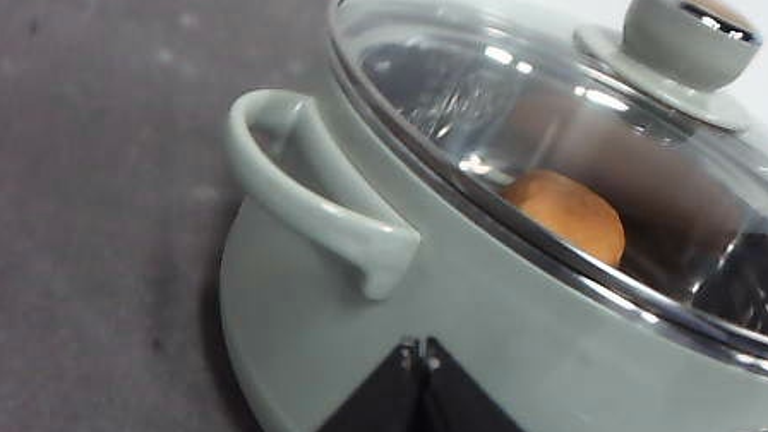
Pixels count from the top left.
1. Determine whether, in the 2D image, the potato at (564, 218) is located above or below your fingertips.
Above.
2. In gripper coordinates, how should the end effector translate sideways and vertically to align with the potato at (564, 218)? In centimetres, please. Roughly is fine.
Right: 6 centimetres, then down: 4 centimetres.
